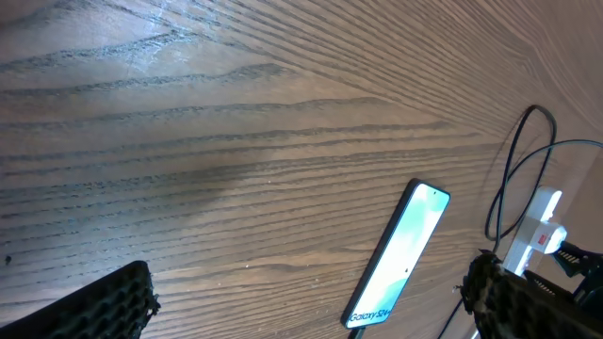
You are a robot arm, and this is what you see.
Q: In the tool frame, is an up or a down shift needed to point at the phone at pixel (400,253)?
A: Move the gripper down.
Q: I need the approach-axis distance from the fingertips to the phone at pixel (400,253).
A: That'd be 15.9cm.
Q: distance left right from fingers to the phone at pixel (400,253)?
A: Should be 9.5cm to the right.
